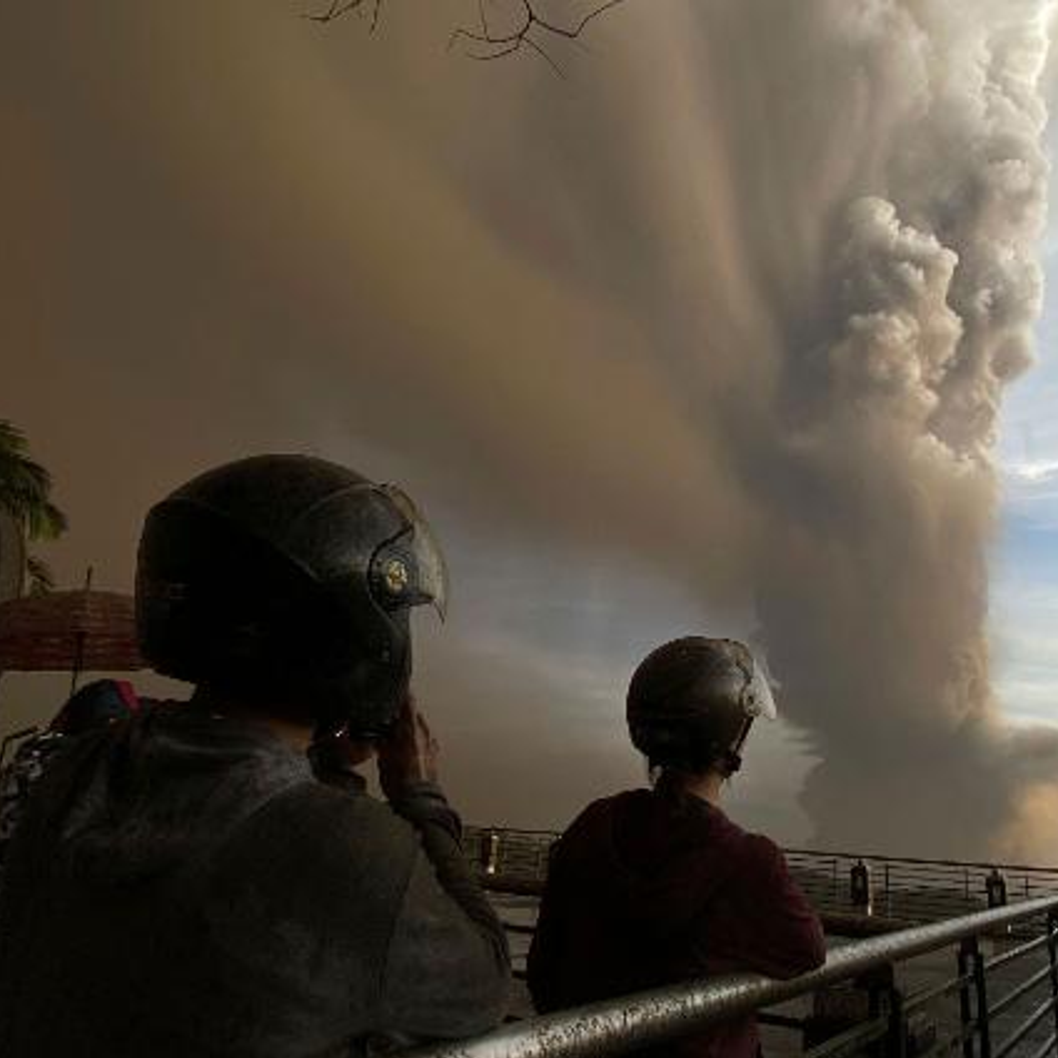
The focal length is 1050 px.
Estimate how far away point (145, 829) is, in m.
0.840
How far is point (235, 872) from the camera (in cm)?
82.6
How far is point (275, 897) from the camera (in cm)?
82.0
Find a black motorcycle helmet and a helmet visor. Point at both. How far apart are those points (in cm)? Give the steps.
Black motorcycle helmet: pixel (288, 587), depth ≈ 102.9 cm
Helmet visor: pixel (410, 560), depth ≈ 115.1 cm
Difference in the image plane ≈ 9.6 cm
Depth difference = 115.1 - 102.9 = 12.2 cm
Straight-line distance = √(difference in the image plane² + depth difference²) = √(9.6² + 12.2²) = 15.5 cm
